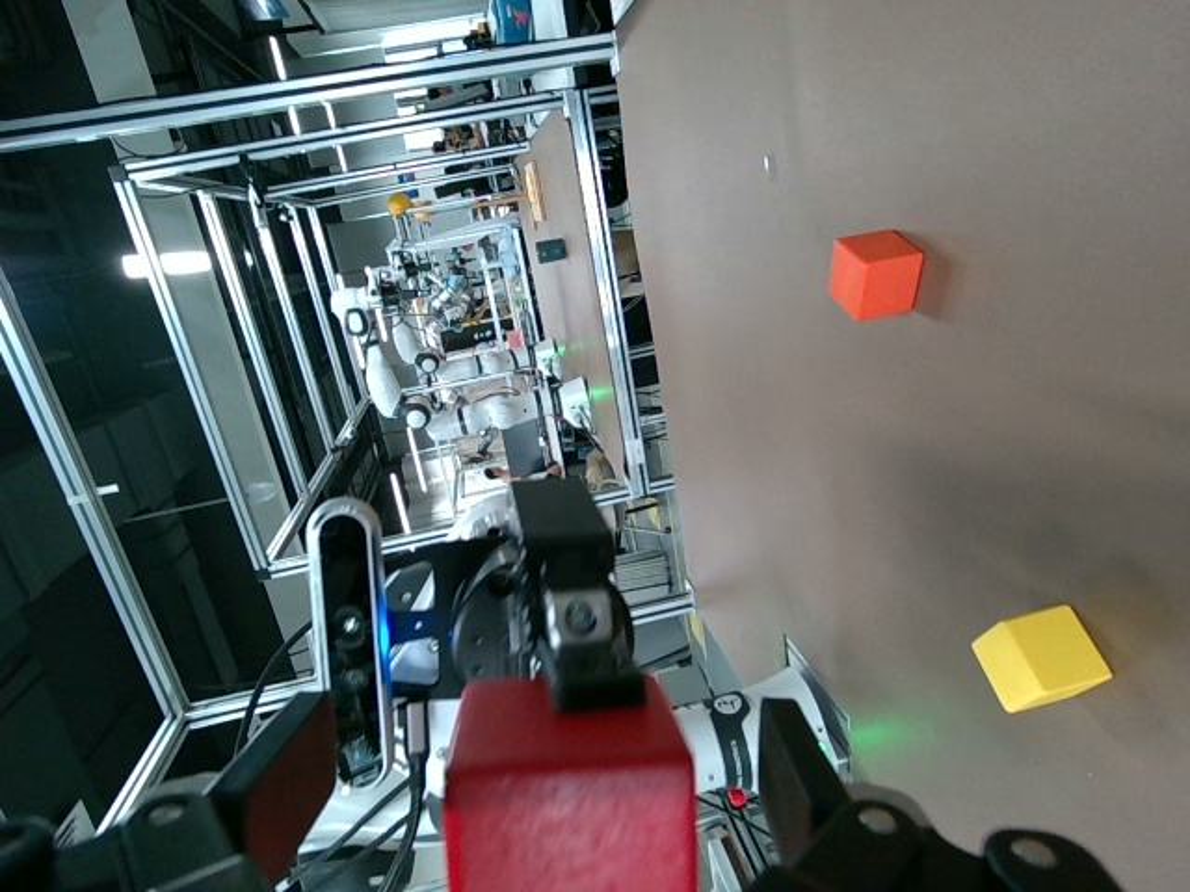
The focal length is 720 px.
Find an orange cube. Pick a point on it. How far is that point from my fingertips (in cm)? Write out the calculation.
Where the fingertips would meet: at (552, 710), depth ~ 16.4 cm
Orange cube: at (876, 274), depth ~ 53.3 cm
Ahead = object depth - fingertip depth = 53.3 - 16.4 = 36.9 cm
Right of the fingertips ~ 21.7 cm
Down from the fingertips ~ -19.0 cm
Total distance = sqrt(ahead**2 + right**2 + down**2) = sqrt(36.9**2 + 21.7**2 + (-19.0)**2) = 46.8 cm
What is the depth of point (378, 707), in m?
0.26
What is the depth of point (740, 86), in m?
0.80
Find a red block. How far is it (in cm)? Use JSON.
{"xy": [568, 790], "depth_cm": 15.0}
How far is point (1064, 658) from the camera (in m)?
0.45
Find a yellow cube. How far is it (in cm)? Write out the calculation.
Location: (1042, 655)
Edge pixels: (989, 684), (1089, 634)
Span in the image = sqrt((1089 - 989)**2 + (684 - 634)**2) = 112 px
Real span ~ 6.9 cm
Distance = focal length * real span / span in the image = 720 * 6.9 / 112 = 44.4 cm
